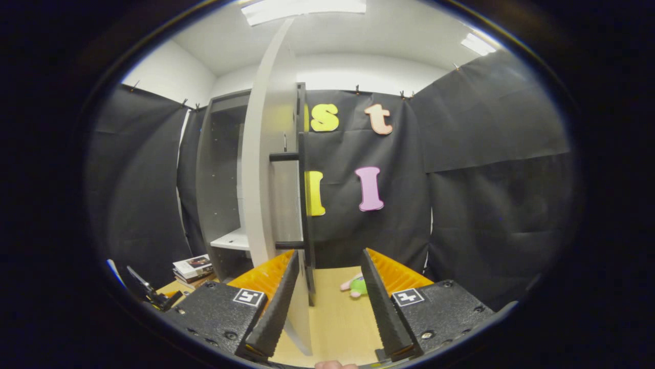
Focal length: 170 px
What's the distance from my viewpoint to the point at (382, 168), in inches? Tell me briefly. It's about 36.7 inches away.
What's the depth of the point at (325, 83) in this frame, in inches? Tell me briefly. The camera is 40.8 inches from the point at (325, 83).
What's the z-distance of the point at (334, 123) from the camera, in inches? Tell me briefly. I'd estimate 38.0 inches.
